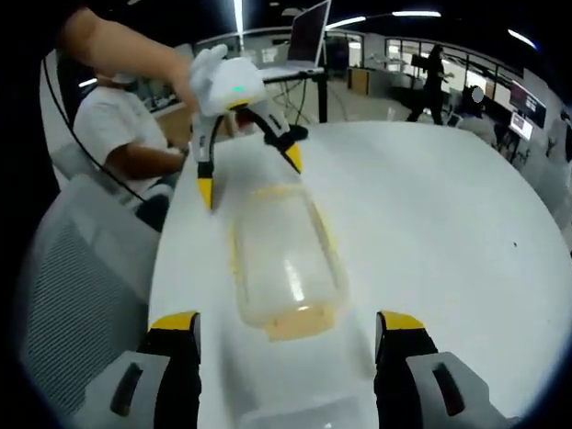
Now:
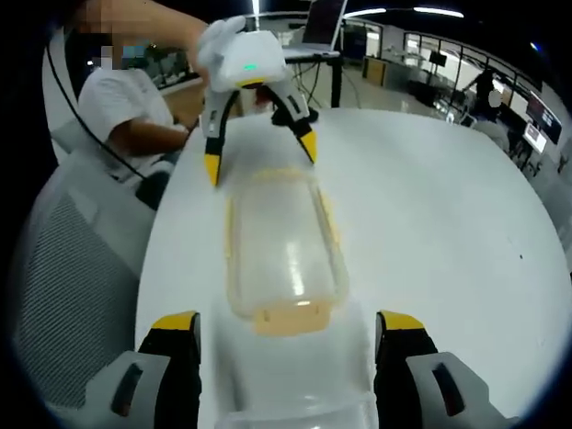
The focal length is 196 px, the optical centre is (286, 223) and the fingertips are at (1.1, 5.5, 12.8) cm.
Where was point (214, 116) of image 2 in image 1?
[203, 141]
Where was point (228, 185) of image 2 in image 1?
[224, 206]
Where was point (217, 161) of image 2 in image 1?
[210, 184]
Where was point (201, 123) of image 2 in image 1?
[192, 148]
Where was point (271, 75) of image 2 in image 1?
[255, 96]
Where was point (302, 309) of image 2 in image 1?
[307, 313]
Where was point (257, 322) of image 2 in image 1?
[266, 328]
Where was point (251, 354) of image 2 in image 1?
[262, 357]
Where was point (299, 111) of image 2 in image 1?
[280, 128]
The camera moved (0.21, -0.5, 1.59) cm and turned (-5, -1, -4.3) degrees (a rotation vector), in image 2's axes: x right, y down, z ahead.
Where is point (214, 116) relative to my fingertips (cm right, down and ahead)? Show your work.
Match in image 1: (203, 141)
Lens distortion: too large to triangulate
Estimated depth ≈ 20.0 cm
Right of the camera ≈ -8.7 cm
Down from the camera ≈ -13.0 cm
From the fingertips = (right, down, depth) - fingertips = (-8.7, -13.0, 20.0) - (1.1, 5.5, 12.8) = (-9.8, -18.5, 7.2) cm
Is that point where the fingertips would close? no
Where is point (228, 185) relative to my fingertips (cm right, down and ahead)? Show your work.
Match in image 1: (224, 206)
Lens distortion: small
With the camera's turn undone = (224, 206) rotated by (5, 1, 4.3) degrees = (229, 184)
Parallax in x = 229 - 228 = 1 px, too small to triangulate
Estimated depth ≈ 26.6 cm
Right of the camera ≈ -8.3 cm
Down from the camera ≈ -5.4 cm
From the fingertips = (right, down, depth) - fingertips = (-8.3, -5.4, 26.6) - (1.1, 5.5, 12.8) = (-9.4, -10.9, 13.8) cm
Is that point where the fingertips would close? no
